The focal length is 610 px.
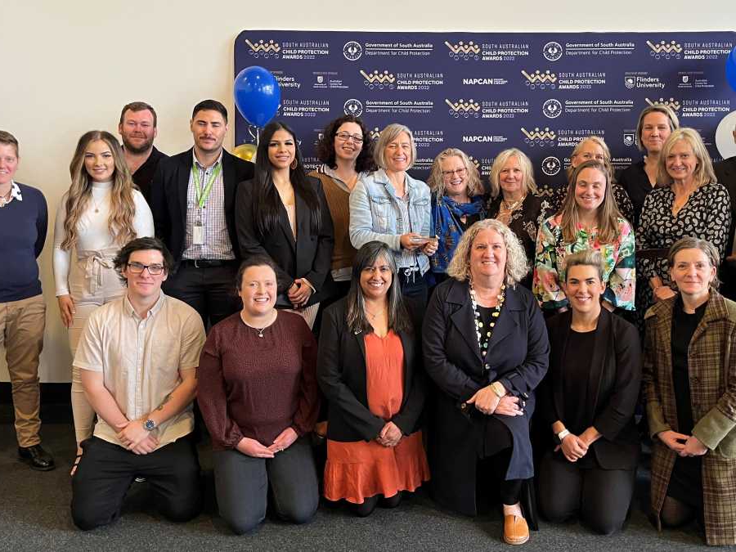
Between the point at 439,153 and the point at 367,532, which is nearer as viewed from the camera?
the point at 367,532

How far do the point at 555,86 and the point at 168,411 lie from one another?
310cm

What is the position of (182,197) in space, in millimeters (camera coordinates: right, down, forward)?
(-969, -413, 3288)

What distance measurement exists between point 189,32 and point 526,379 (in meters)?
3.14

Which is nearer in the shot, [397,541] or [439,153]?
[397,541]

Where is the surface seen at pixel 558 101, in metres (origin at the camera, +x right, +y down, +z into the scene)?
(1.29, -1.18, 4.02)

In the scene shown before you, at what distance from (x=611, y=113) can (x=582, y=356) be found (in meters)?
2.07

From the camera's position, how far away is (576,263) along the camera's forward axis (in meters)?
2.64

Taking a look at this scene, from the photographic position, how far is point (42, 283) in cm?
445

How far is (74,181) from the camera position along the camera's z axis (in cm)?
319

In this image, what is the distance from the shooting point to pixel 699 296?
8.29ft

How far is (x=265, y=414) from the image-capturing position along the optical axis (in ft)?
9.07

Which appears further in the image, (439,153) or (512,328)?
(439,153)

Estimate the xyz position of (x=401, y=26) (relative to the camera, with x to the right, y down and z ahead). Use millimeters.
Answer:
(231, -1668, 4061)

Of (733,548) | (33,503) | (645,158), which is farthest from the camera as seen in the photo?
(645,158)

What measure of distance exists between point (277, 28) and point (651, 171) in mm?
2556

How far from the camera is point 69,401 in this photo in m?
4.45

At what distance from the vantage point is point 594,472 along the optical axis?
2.61 metres

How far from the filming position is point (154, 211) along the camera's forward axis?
11.2ft

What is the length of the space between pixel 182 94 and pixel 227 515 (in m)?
2.75

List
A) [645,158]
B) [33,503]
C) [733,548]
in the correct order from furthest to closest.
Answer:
[645,158] → [33,503] → [733,548]

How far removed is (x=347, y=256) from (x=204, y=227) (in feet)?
2.54

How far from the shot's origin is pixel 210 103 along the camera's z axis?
329cm
